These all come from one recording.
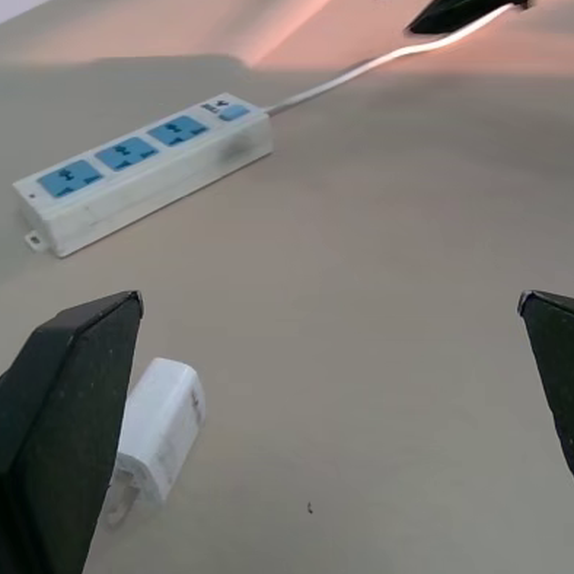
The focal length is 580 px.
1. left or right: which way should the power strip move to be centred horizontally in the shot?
Right.
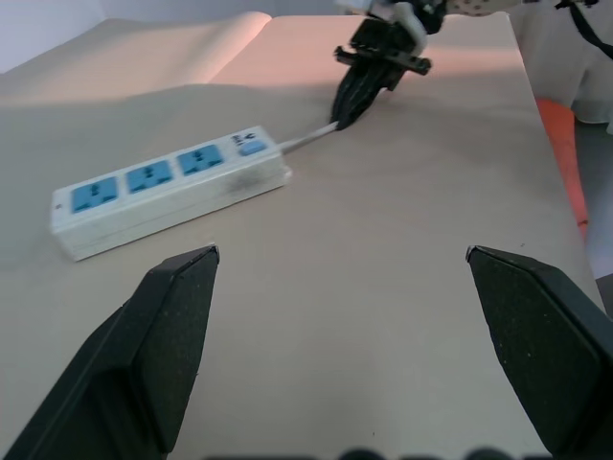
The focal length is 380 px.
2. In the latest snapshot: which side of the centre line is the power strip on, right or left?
Left.
